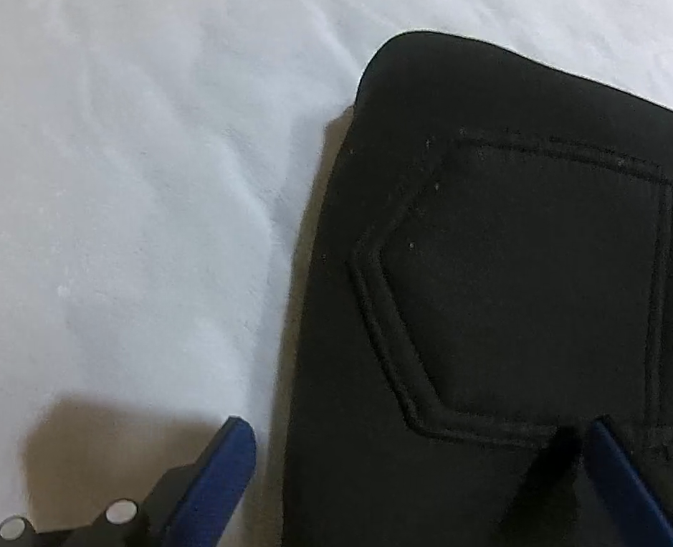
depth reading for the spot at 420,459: 10.2 centimetres
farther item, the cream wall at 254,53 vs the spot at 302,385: cream wall not found
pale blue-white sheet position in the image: 130,158
